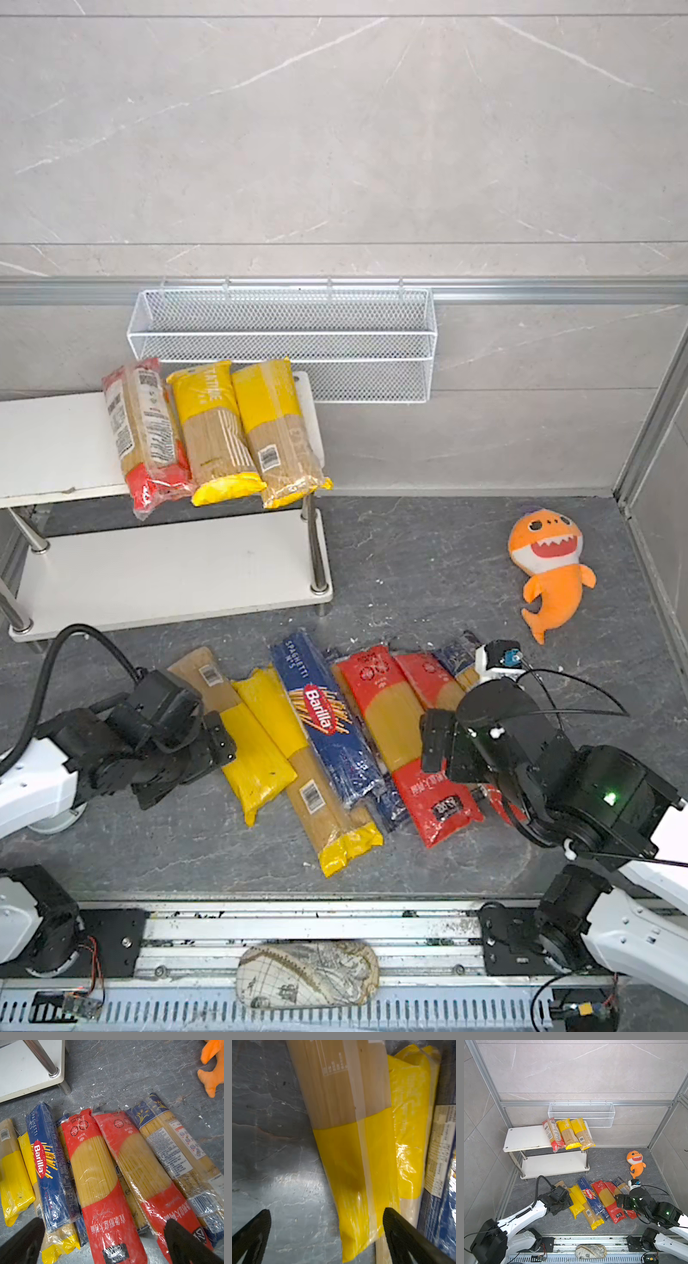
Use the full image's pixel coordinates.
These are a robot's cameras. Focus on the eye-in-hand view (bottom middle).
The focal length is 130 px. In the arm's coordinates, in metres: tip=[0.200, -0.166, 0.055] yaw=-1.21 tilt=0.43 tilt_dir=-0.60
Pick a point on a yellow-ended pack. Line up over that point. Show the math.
Yellow-ended pack: pixel (352, 1156)
Going straight down, the gripper lands at: (311, 1186)
Offset right in the picture: about 0.027 m
Offset up in the picture: about 0.041 m
Picture right, in the arm's axes = (cos(yaw), sin(yaw)) = (cos(-1.21), sin(-1.21)) = (0.353, -0.936)
Picture up, in the arm's axes = (-sin(yaw), cos(yaw)) = (0.936, 0.353)
Move = offset right * picture right + offset up * picture up = 0.027 * (0.353, -0.936) + 0.041 * (0.936, 0.353) = (0.048, -0.011) m
New position = tip + move = (0.200, -0.166) + (0.048, -0.011) = (0.248, -0.177) m
Length of the move = sqrt(0.048^2 + (-0.011)^2) = 0.049 m
Lined up already (within 0.02 m)? 0.049 >= 0.02, so no
